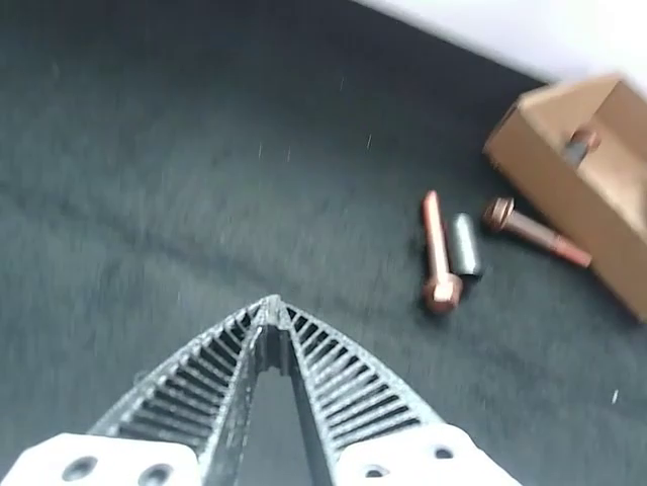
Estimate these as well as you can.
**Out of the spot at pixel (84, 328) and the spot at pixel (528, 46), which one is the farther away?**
the spot at pixel (528, 46)

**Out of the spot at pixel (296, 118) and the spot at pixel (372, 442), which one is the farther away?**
the spot at pixel (296, 118)

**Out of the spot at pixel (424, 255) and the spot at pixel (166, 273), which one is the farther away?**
the spot at pixel (424, 255)

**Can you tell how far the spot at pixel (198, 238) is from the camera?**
Around 0.192 meters.

